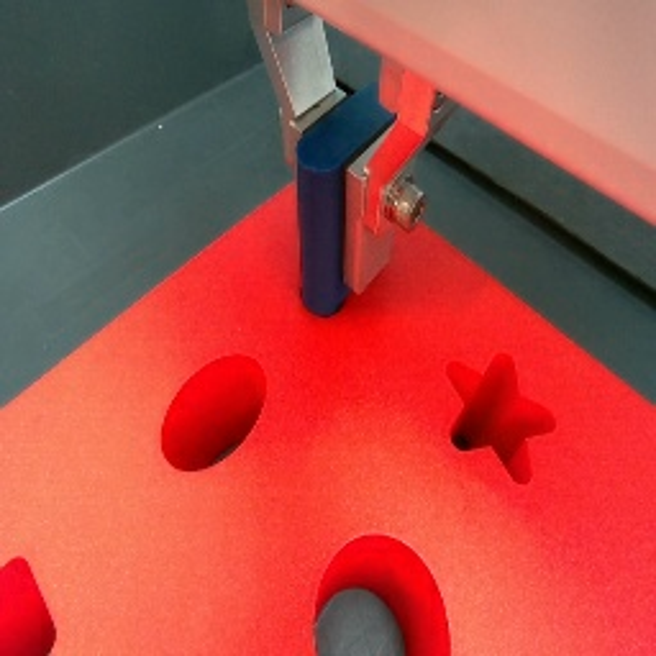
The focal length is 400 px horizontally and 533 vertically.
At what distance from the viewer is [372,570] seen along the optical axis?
0.133 metres

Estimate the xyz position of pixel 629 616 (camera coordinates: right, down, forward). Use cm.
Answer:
(8.4, 5.9, 10.8)

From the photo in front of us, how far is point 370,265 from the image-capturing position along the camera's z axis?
0.141 metres

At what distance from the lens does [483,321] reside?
0.508 ft

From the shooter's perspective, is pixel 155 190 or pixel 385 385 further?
pixel 155 190

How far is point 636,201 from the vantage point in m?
0.062

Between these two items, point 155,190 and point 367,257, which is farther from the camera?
point 155,190

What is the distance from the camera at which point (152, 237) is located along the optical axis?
23.7 cm

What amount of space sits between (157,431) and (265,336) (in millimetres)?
43

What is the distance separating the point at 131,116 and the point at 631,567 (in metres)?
0.324

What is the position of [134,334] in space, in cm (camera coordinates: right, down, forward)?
(-6.6, 0.2, 14.2)

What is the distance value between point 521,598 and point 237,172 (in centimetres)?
23.9

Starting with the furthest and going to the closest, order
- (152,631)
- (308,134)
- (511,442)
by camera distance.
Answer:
(511,442)
(308,134)
(152,631)

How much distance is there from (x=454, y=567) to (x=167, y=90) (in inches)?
11.73

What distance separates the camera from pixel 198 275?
0.158 metres

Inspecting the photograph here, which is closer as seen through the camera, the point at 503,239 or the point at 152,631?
the point at 152,631

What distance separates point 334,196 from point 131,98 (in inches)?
8.95

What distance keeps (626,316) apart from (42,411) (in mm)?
287

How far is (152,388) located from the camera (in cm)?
13.2

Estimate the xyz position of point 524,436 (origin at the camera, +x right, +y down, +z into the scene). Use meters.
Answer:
(0.075, 0.030, 0.147)

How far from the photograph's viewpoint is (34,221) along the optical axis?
238 mm

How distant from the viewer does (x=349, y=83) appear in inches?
12.79

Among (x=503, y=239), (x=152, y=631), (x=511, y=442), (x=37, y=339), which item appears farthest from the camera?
(x=503, y=239)
